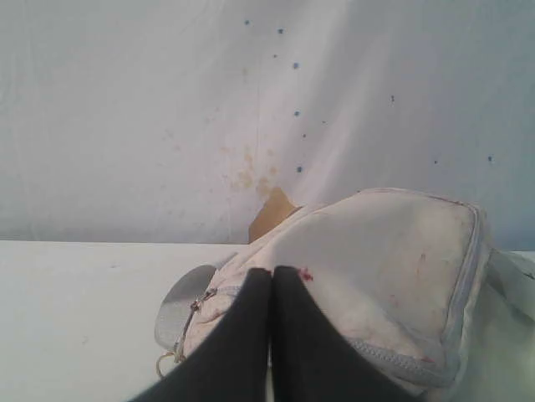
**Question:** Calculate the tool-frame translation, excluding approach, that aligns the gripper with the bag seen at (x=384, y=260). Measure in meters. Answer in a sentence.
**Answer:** It's 0.111 m right and 0.136 m down in the gripper's frame.

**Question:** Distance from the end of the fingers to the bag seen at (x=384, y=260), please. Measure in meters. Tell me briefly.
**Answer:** 0.298 m away.

